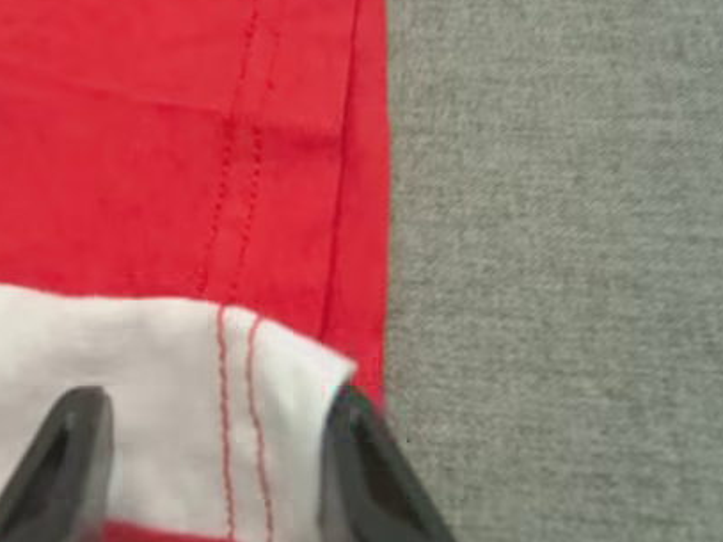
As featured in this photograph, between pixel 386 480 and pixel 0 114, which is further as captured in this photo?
pixel 0 114

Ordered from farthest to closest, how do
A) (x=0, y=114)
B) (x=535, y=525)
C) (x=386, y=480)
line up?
(x=0, y=114) > (x=535, y=525) > (x=386, y=480)

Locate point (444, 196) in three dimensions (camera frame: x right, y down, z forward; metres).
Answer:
(0.012, -0.011, 0.139)

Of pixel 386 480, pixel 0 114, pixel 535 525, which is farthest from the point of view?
pixel 0 114

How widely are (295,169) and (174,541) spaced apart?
0.058m

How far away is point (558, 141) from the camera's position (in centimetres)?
14.7

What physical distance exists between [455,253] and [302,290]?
0.080ft

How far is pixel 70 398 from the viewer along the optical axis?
3.84 inches

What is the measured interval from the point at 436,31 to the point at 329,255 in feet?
0.182

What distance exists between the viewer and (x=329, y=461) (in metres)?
0.092

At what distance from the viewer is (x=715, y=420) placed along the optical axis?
12.0 cm

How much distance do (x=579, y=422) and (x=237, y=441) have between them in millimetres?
44

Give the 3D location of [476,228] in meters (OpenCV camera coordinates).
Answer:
(0.016, -0.006, 0.135)

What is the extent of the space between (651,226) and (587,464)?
0.040m

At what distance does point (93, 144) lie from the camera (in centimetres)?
13.2

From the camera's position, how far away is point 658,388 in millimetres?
122

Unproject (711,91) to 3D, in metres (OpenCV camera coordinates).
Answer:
(0.055, -0.028, 0.156)

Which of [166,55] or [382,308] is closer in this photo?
[382,308]

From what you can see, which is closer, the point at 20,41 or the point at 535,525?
the point at 535,525

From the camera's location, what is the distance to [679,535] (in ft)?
0.364

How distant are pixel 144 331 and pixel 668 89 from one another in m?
0.096

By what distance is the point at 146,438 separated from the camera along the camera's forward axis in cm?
10.6

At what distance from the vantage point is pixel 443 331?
12.4cm
